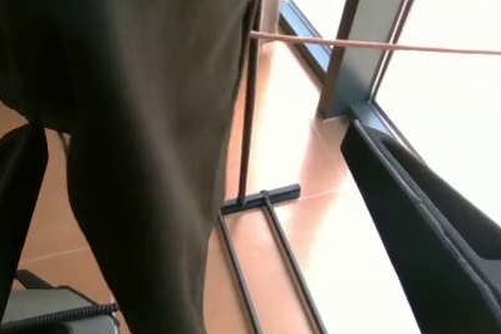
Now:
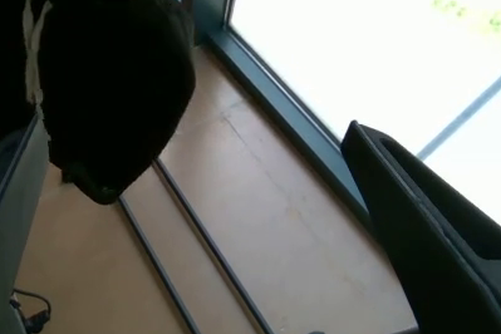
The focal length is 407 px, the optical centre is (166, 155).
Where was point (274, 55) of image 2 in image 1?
[421, 136]
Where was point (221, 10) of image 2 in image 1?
[368, 86]
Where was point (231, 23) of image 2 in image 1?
[376, 99]
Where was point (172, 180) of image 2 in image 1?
[286, 242]
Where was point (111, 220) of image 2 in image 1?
[218, 268]
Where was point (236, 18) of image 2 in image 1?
[384, 93]
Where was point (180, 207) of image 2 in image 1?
[291, 273]
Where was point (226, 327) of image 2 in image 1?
out of view
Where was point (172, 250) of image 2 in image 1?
[275, 315]
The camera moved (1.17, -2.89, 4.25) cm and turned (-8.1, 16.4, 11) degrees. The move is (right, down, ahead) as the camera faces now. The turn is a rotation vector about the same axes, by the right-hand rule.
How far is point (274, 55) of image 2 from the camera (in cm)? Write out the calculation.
Match in image 1: (421, 136)
Lens distortion: small
Corrected for the turn = (421, 136) rotated by (8.1, -16.4, -11) degrees = (272, 50)
Shift in y = 50 - 55 = -5 px, too small to triangulate
Depth by eye ≈ 142.8 cm
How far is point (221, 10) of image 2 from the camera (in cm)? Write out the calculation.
Match in image 1: (368, 86)
Lens distortion: small
Corrected for the turn = (368, 86) rotated by (8.1, -16.4, -11) degrees = (222, 9)
Shift in x = 222 - 221 = 1 px, too small to triangulate
Depth by eye ≈ 136.8 cm
